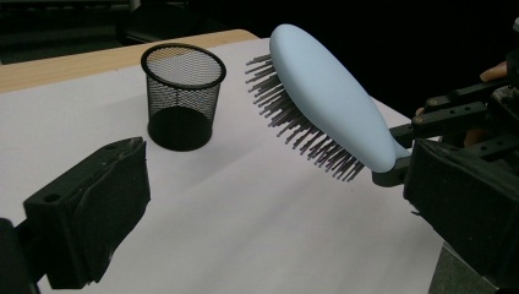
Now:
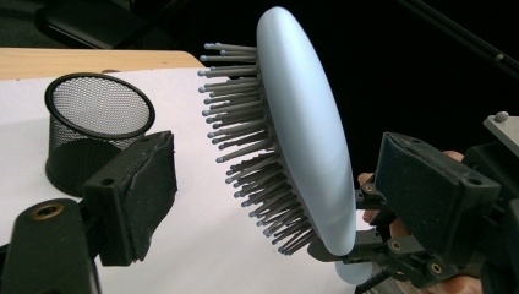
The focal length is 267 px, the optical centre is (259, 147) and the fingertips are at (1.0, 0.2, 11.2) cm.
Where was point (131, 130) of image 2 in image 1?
[209, 81]
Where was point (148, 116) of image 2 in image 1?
[221, 71]
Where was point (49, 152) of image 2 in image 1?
[149, 117]
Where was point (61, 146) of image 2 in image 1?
[156, 113]
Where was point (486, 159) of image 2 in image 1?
out of view
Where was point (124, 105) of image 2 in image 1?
[201, 65]
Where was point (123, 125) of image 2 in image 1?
[202, 79]
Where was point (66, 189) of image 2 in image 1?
[165, 143]
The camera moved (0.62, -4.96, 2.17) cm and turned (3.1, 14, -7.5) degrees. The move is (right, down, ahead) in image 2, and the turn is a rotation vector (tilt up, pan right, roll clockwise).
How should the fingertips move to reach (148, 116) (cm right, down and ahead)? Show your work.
Same point in image 1: (221, 71)
Lens distortion: small
Corrected for the turn = (221, 71) rotated by (-3.1, -14, 7.5) degrees = (162, 73)
Disparity in y = 73 - 116 = -43 px
Pixels from centre = 73 - 147 = -74 px
Depth = (focal length · move down - pixels from centre · move ahead) / disparity = (267 · (-4.96) - (-74) · 2.17) / (-43) = (-1324.32 - (-160.58)) / (-43) = -1163.74 / (-43) = 27.1 cm
Right of the camera = (x - centre x) · depth / focal length = (148 - 259) · 27.1 / 267 = -11.3 cm
Down from the camera = (y - centre y) · depth / focal length = (116 - 147) · 27.1 / 267 = -3.1 cm
Offset = (right, down, depth) - fingertips = (-11.3, -3.1, 27.1) - (1.0, 0.2, 11.2) = (-12.3, -3.3, 15.9) cm
Between the fingers? no
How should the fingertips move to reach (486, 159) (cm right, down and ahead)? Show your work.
Same point in image 1: out of view, so can't triangulate
Depth by eye ≈ 15.6 cm
Right of the camera ≈ 13.5 cm
Down from the camera ≈ 0.7 cm
Offset = (right, down, depth) - fingertips = (13.5, 0.7, 15.6) - (1.0, 0.2, 11.2) = (12.5, 0.5, 4.4) cm
Between the fingers? no
